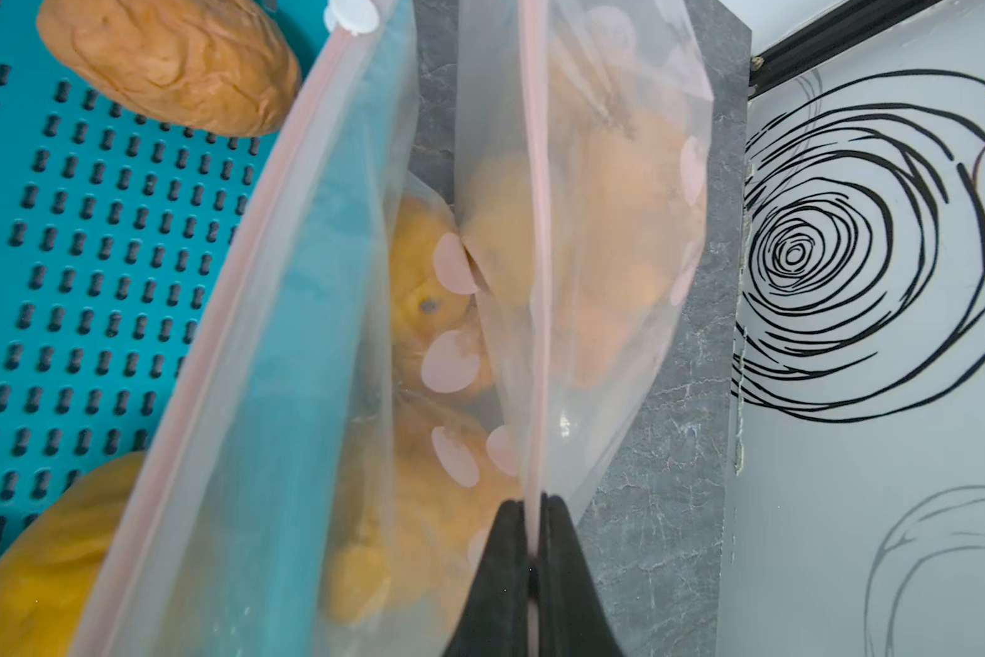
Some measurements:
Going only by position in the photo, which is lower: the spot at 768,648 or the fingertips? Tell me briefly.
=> In the photo, the spot at 768,648 appears lower than the fingertips.
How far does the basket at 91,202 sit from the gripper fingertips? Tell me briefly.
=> Approximately 0.231 meters.
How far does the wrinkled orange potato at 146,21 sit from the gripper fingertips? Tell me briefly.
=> Approximately 0.220 meters.
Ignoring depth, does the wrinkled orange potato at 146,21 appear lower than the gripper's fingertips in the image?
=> No.
